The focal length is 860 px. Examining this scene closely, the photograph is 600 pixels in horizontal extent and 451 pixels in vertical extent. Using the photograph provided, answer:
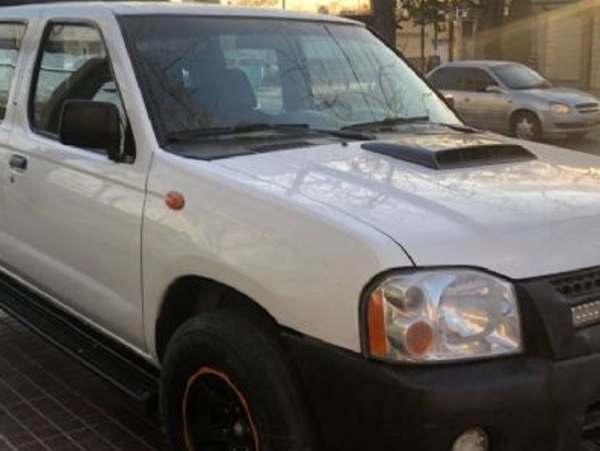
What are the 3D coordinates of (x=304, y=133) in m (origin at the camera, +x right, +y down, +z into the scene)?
(0.02, -0.38, 3.62)

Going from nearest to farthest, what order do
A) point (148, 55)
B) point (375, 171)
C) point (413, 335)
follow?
point (413, 335)
point (375, 171)
point (148, 55)

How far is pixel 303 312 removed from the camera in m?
2.60

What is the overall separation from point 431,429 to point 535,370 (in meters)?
0.36

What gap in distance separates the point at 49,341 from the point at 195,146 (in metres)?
1.48

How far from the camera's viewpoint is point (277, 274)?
106 inches

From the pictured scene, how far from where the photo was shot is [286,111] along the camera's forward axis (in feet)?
12.3

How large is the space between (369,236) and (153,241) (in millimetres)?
1085

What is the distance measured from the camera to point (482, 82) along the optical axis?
17.4m

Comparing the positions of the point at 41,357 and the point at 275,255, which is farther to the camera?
the point at 41,357

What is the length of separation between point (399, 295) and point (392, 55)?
241 cm

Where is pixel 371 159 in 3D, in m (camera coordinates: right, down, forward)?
(0.27, -0.25, 3.23)

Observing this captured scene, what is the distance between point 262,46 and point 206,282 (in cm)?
135

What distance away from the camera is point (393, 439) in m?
2.43

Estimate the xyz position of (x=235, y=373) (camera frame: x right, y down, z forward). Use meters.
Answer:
(-0.21, 0.48, 2.79)

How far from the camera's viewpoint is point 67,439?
4.06 metres

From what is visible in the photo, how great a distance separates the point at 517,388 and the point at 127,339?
1877 mm

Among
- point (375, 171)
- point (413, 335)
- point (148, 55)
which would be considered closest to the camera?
point (413, 335)

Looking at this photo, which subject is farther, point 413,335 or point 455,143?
point 455,143

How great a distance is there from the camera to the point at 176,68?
3.64 meters

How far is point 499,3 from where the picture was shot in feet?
73.3

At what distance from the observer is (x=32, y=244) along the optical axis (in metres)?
4.32

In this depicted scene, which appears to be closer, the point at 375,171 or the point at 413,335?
the point at 413,335
